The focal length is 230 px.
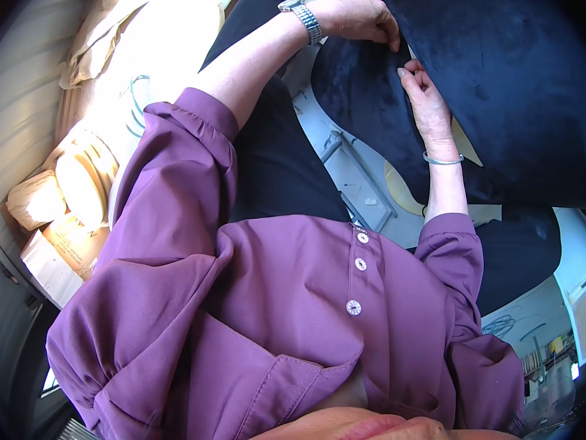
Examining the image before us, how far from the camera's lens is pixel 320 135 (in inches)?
24.90

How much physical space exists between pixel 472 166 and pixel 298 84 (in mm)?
488

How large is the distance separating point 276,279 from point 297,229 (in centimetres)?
5.2

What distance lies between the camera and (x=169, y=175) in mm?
169

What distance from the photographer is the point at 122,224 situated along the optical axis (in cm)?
13.4

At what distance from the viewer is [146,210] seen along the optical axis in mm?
146

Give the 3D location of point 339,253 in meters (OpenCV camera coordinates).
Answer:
(0.039, 0.028, 0.183)

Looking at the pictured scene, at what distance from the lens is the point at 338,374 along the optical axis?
0.314 feet

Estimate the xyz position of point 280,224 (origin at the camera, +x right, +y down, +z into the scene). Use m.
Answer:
(-0.013, 0.004, 0.220)

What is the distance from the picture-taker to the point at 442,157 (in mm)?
251

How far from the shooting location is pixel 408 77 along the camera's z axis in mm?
247

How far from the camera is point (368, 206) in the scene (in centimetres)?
74.8

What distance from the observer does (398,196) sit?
2.290 ft

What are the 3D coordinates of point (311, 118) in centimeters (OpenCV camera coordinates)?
(5.4, -29.8, 61.3)
